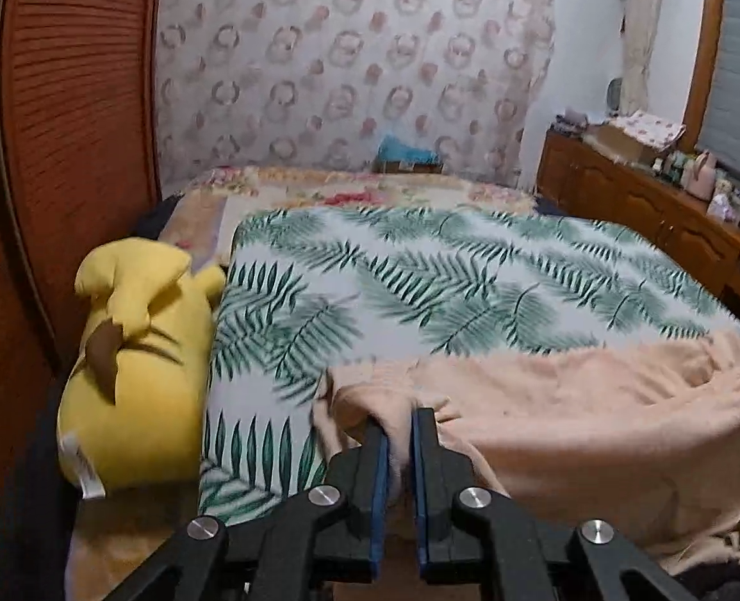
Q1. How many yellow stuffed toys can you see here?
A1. There is one yellow stuffed toy.

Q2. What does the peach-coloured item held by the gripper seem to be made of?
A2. Soft fabric

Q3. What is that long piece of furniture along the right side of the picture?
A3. A low brown cabinet

Q4. How much distance separates the camera from pixel (231, 34)?
A4. About 164.1 cm.

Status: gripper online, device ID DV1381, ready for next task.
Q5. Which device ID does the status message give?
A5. DV1381

